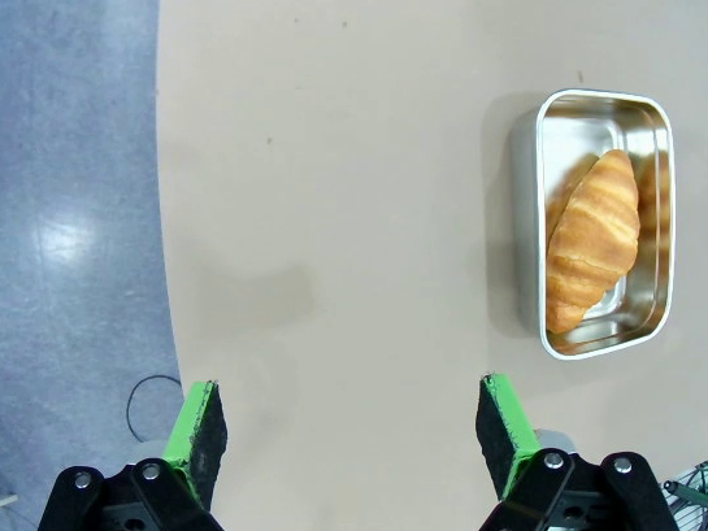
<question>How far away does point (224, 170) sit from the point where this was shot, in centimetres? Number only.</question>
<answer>30.3</answer>
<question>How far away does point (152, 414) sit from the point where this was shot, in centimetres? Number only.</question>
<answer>122.5</answer>
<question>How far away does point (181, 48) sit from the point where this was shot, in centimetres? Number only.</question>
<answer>28.4</answer>
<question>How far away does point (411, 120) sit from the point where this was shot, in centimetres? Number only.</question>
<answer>31.6</answer>
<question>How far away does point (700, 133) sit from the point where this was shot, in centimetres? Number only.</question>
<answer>35.7</answer>
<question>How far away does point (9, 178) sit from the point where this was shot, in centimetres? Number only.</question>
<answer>105.9</answer>
